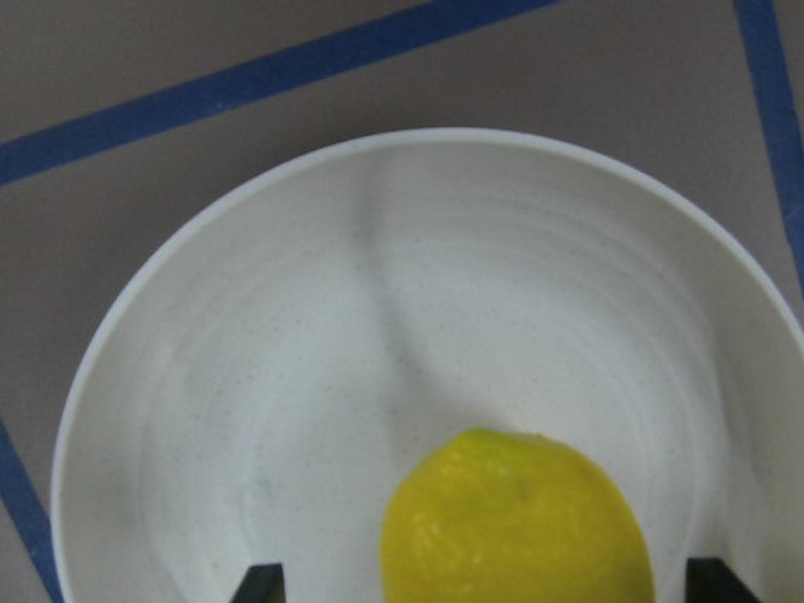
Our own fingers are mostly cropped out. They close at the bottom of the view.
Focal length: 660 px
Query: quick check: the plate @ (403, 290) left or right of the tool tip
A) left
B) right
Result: A) left
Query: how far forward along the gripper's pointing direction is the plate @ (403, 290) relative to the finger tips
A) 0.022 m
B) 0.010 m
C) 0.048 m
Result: A) 0.022 m
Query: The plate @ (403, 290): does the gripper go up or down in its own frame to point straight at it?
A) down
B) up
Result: B) up
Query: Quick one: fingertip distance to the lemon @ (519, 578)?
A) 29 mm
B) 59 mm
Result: A) 29 mm
